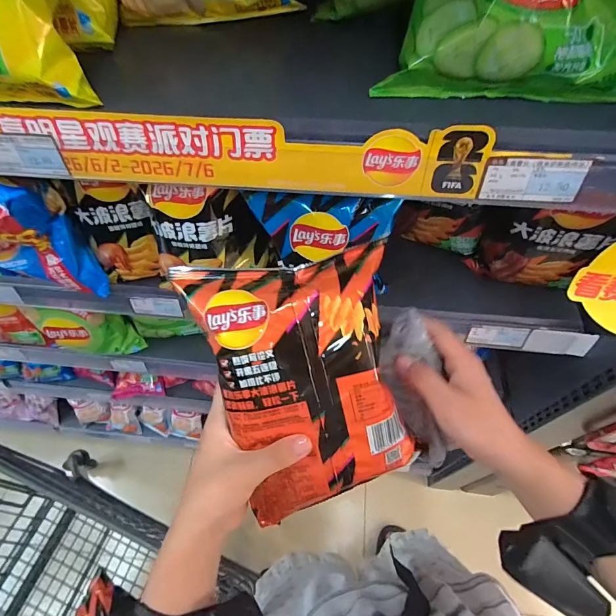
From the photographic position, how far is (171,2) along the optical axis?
376mm

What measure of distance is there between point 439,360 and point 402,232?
0.946 ft

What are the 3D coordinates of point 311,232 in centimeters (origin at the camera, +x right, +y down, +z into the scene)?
(0.4, -7.7, 37.6)

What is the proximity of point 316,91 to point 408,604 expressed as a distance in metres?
0.60

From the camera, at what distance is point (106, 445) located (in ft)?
4.41

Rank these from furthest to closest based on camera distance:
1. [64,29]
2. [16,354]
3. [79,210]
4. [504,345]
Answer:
1. [16,354]
2. [504,345]
3. [79,210]
4. [64,29]

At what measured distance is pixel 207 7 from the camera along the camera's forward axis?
1.253 feet

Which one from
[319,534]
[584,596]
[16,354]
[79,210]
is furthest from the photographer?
[319,534]

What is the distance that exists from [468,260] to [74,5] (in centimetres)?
53.5

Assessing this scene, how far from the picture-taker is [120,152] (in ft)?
1.05

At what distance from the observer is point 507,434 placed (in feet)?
0.89

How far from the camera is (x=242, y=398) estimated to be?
0.26 metres

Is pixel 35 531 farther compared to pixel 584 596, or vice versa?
pixel 35 531

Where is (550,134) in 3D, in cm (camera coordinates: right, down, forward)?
(19.6, -14.0, 29.7)

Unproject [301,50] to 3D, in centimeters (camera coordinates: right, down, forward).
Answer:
(-0.8, -31.4, 44.8)

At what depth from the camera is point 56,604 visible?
72.3 centimetres

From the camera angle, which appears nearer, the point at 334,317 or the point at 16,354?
the point at 334,317

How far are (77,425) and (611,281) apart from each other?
4.647 feet

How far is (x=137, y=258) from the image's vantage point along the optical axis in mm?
493

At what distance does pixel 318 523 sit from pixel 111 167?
4.063ft

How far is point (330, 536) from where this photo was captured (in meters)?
1.18

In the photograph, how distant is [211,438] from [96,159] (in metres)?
0.26

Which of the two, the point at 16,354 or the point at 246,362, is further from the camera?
the point at 16,354
